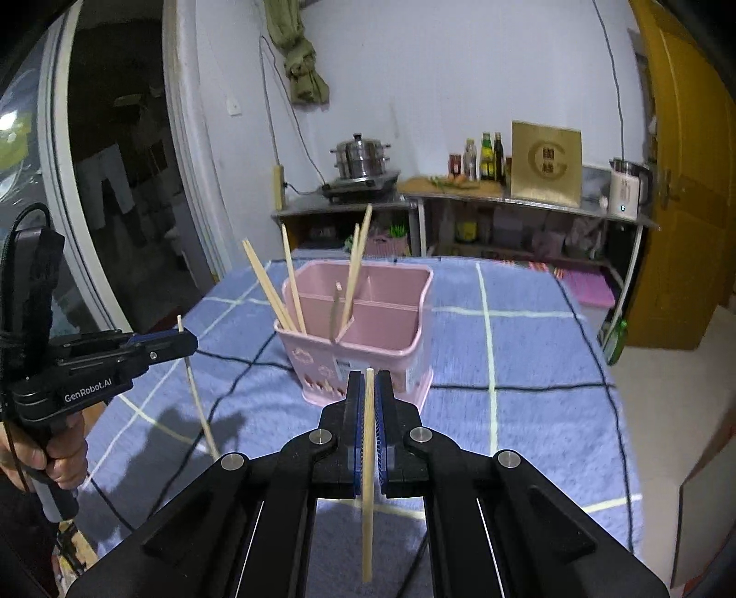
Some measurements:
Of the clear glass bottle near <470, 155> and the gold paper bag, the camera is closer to the gold paper bag.
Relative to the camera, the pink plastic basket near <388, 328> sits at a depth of 27.3 cm.
